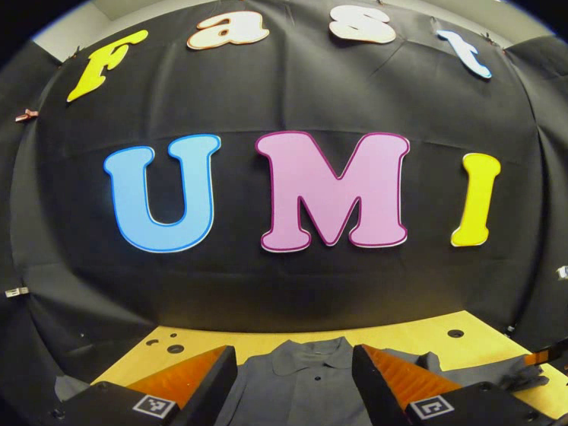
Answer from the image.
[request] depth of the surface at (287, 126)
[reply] The camera is 0.528 metres from the surface at (287, 126).
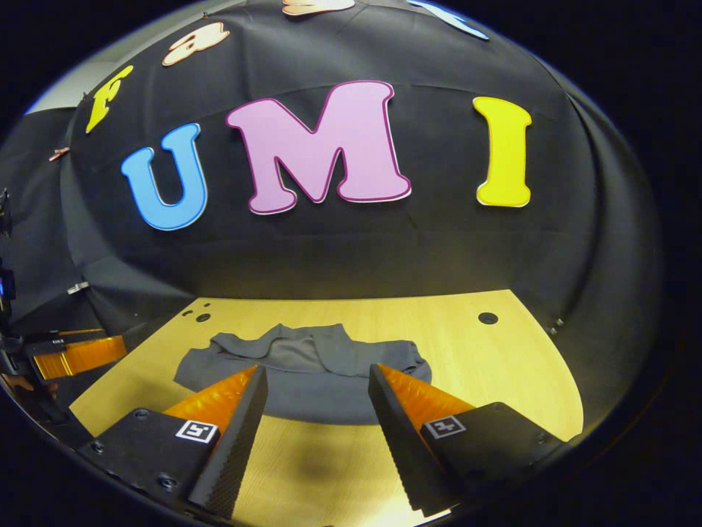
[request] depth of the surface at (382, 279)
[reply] The camera is 0.614 metres from the surface at (382, 279).
